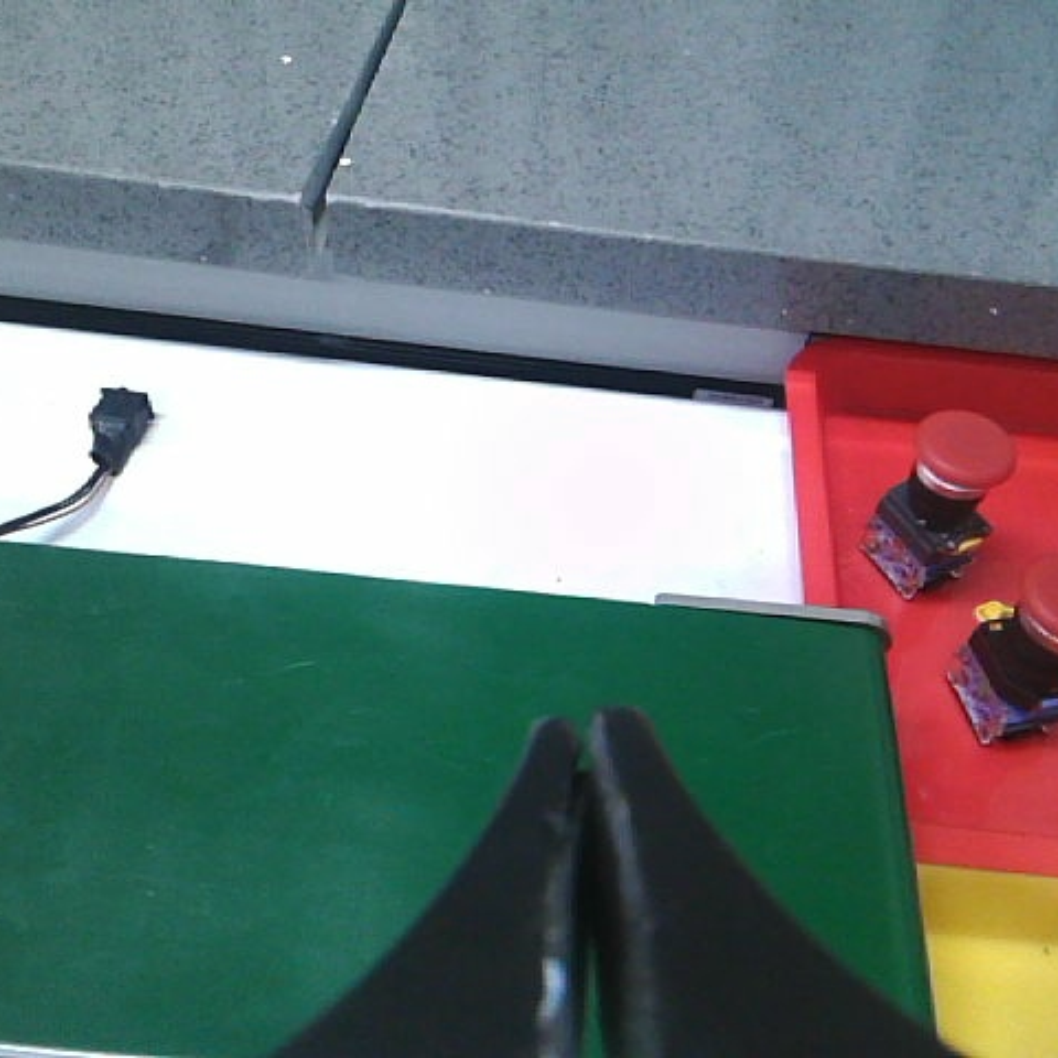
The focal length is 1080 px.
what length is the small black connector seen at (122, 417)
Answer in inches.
1.5 inches.
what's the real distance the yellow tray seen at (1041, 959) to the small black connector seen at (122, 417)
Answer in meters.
0.417 meters.
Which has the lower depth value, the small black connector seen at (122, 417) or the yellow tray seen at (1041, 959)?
The yellow tray.
